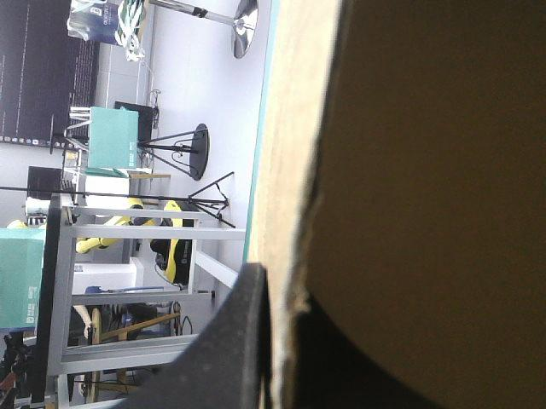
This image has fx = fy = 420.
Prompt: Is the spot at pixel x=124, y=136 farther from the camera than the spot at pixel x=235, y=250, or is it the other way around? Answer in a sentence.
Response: Of the two, the spot at pixel x=124, y=136 and the spot at pixel x=235, y=250, the farther is the spot at pixel x=124, y=136.

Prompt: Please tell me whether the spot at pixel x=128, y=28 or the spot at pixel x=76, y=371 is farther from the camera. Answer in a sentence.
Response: For the spot at pixel x=128, y=28 versus the spot at pixel x=76, y=371, the deeper object is the spot at pixel x=128, y=28.

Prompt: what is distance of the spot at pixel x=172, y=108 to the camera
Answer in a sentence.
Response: The spot at pixel x=172, y=108 appears at a camera distance of 4.50 m.

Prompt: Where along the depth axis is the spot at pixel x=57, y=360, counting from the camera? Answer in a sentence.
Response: From the lens, the spot at pixel x=57, y=360 is about 1.81 m away.

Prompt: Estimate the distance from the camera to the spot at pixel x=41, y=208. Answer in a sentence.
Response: From the look of it, the spot at pixel x=41, y=208 is 3.22 m from the camera.

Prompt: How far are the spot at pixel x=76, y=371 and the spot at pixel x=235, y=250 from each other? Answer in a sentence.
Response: The actual distance between the spot at pixel x=76, y=371 and the spot at pixel x=235, y=250 is close to 1.18 m.

